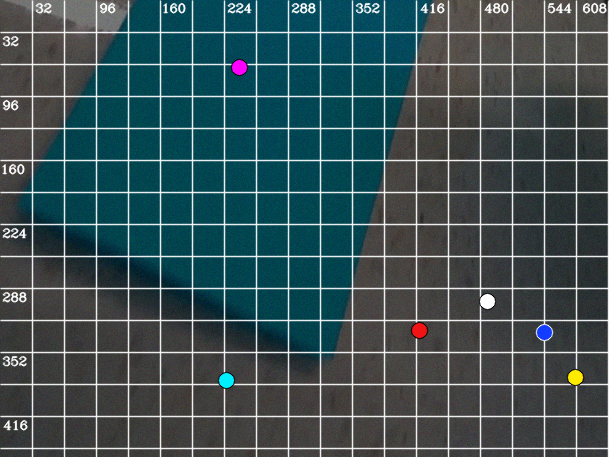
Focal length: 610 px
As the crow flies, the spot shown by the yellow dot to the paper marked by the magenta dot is 17 centimeters.
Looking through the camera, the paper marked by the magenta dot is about 18 centimeters away.
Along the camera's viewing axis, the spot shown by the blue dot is 24 centimeters out.
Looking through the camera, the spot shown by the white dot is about 22 centimeters away.
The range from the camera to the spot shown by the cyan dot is 16 centimeters.
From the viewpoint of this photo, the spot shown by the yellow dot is 24 centimeters away.
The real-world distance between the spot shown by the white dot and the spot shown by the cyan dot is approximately 10 centimeters.
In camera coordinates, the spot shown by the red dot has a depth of 20 centimeters.
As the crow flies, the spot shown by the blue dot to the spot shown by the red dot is 6 centimeters.
